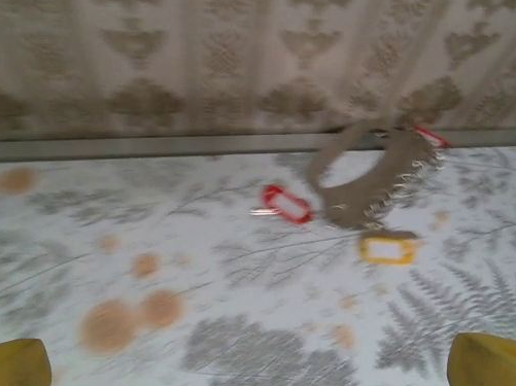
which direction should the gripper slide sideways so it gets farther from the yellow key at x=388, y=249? left
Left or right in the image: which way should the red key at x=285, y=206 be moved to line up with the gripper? left
